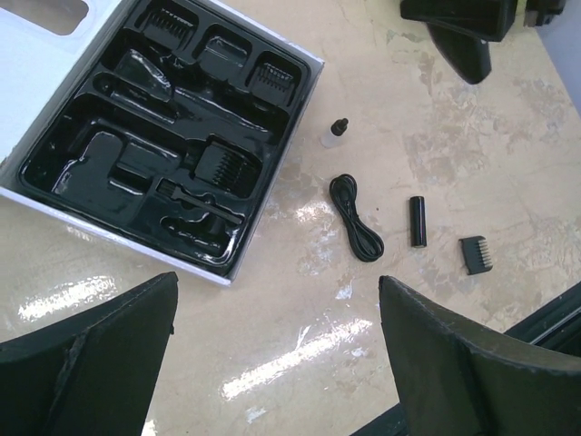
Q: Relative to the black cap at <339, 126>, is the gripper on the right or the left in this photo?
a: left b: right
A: a
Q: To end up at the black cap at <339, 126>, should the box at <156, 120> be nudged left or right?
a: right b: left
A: a
